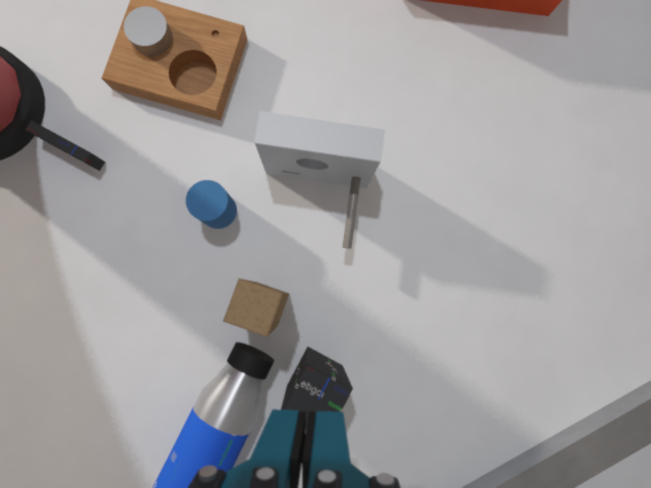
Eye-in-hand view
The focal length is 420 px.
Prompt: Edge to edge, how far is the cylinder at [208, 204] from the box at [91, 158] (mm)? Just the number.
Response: 80

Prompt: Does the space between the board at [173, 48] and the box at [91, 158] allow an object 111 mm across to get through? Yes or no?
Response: No

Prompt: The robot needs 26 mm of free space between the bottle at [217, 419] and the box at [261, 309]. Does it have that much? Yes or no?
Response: No

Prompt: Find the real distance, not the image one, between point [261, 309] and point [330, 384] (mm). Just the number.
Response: 57

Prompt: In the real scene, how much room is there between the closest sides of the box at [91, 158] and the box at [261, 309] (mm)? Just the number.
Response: 148

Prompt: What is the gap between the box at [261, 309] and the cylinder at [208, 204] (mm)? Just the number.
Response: 48

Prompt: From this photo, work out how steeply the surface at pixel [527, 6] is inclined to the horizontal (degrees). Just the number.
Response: 90

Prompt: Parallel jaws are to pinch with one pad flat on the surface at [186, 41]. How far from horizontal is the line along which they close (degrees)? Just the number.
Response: 90

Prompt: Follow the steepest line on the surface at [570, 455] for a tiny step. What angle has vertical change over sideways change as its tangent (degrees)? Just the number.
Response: 0

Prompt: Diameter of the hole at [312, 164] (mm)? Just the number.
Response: 22

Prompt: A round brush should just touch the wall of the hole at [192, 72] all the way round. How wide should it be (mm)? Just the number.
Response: 36

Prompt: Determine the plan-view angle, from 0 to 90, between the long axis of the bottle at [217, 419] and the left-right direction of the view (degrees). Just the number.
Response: 64

